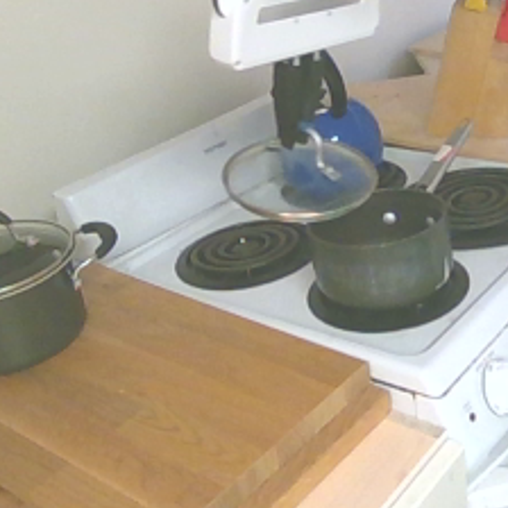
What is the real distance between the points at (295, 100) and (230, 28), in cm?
12.4
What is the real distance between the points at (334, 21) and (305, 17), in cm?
4.2
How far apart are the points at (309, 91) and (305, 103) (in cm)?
1.2
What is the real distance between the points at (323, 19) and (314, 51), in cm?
3.3
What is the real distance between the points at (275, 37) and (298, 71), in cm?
5.6
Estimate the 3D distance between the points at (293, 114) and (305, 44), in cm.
7.2
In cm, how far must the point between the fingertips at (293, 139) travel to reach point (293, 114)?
3.6
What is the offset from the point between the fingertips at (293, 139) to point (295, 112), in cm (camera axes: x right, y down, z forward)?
0.5, -2.6, -2.5
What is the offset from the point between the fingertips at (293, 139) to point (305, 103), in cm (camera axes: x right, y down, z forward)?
1.3, -3.5, -1.9
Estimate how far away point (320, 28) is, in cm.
87.4
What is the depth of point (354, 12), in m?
0.905
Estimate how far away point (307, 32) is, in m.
0.861
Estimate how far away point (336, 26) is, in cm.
89.0
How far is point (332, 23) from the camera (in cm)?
88.4
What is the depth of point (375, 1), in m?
0.917
